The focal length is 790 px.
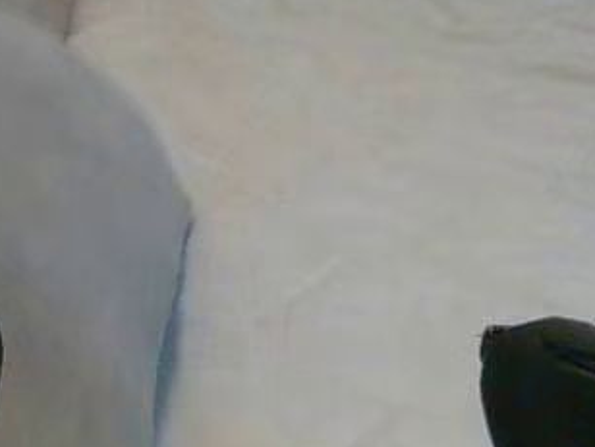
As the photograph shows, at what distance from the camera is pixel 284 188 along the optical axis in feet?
1.790

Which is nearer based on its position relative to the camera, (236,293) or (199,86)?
(236,293)

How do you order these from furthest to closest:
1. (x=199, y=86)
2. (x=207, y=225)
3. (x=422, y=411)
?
(x=199, y=86) → (x=207, y=225) → (x=422, y=411)

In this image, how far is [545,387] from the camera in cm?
9.1

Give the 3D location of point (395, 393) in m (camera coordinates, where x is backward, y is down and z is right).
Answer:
(-0.373, 0.080, 0.045)

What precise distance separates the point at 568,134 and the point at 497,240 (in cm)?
15.4

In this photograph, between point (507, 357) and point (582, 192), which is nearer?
point (507, 357)

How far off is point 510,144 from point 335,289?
215 mm

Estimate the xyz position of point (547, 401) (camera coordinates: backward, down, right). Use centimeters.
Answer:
(-9.0, 2.0, 2.7)

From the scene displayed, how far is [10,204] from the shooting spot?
0.253 meters

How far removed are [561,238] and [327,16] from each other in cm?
44.6

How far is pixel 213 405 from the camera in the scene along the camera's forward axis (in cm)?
36.5

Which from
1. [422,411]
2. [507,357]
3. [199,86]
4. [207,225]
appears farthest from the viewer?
[199,86]

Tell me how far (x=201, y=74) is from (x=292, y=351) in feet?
1.327

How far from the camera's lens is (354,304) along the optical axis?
1.417ft

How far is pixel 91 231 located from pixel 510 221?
0.286 m

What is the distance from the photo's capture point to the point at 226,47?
79.4 centimetres

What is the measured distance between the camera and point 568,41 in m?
0.753

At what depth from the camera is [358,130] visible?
620mm

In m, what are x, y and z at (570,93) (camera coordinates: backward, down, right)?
(-0.660, -0.099, 0.209)

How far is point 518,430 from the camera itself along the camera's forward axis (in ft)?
0.316

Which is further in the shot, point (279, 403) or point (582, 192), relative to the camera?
point (582, 192)

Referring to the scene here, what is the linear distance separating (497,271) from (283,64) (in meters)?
0.357
